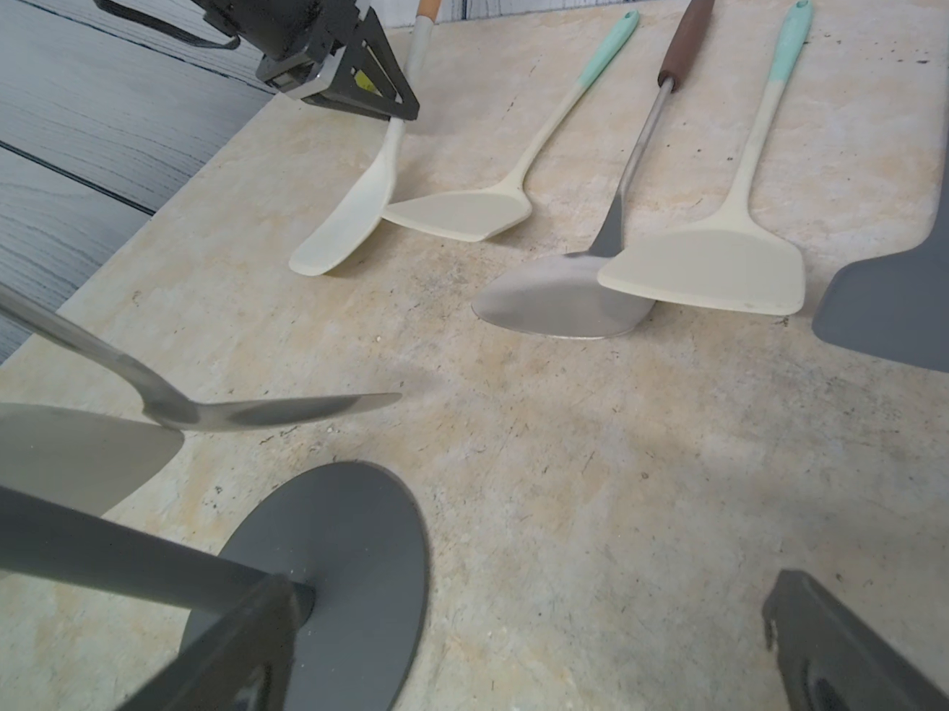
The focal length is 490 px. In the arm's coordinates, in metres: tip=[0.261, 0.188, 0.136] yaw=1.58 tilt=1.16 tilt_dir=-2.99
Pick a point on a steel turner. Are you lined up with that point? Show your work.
Steel turner: at (559, 302)
Where the gripper would land if it went straight down: (642, 651)
Gap right in the picture ≈ -0.023 m
Gap up in the picture ≈ 0.146 m
Picture right, in the arm's axes = (cos(yaw), sin(yaw)) = (cos(1.58), sin(1.58)) = (-0.009, 1.000)
Picture up, in the arm's axes = (-sin(yaw), cos(yaw)) = (-1.000, -0.009)
Move = gap right × picture right + gap up × picture up = -0.023 × (-0.009, 1.000) + 0.146 × (-1.000, -0.009) = (-0.146, -0.024) m
New position = tip + move = (0.261, 0.188) + (-0.146, -0.024) = (0.115, 0.164) m
Distance to move = √((-0.146)² + (-0.024)²) = 0.148 m
Lined up (within 0.02 m)? 0.148 ≥ 0.02, so no
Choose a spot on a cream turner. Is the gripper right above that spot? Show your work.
Cream turner: at (710, 276)
Where the gripper would land if it went straight down: (642, 651)
Gap right in the picture ≈ 0.055 m
Gap up in the picture ≈ 0.134 m
Picture right, in the arm's axes = (cos(yaw), sin(yaw)) = (cos(1.58), sin(1.58)) = (-0.009, 1.000)
Picture up, in the arm's axes = (-sin(yaw), cos(yaw)) = (-1.000, -0.009)
Move = gap right × picture right + gap up × picture up = 0.055 × (-0.009, 1.000) + 0.134 × (-1.000, -0.009) = (-0.134, 0.054) m
New position = tip + move = (0.261, 0.188) + (-0.134, 0.054) = (0.127, 0.242) m
Distance to move = √((-0.134)² + 0.054²) = 0.144 m
Lined up (within 0.02 m)? 0.144 ≥ 0.02, so no
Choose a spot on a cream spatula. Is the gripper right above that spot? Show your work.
Cream spatula: at (462, 212)
Where the gripper would land if it went straight down: (642, 651)
Gap right in the picture ≈ -0.087 m
Gap up in the picture ≈ 0.230 m
Picture right, in the arm's axes = (cos(yaw), sin(yaw)) = (cos(1.58), sin(1.58)) = (-0.009, 1.000)
Picture up, in the arm's axes = (-sin(yaw), cos(yaw)) = (-1.000, -0.009)
Move = gap right × picture right + gap up × picture up = -0.087 × (-0.009, 1.000) + 0.230 × (-1.000, -0.009) = (-0.229, -0.089) m
New position = tip + move = (0.261, 0.188) + (-0.229, -0.089) = (0.032, 0.099) m
Distance to move = √((-0.229)² + (-0.089)²) = 0.246 m
Lined up (within 0.02 m)? 0.246 ≥ 0.02, so no
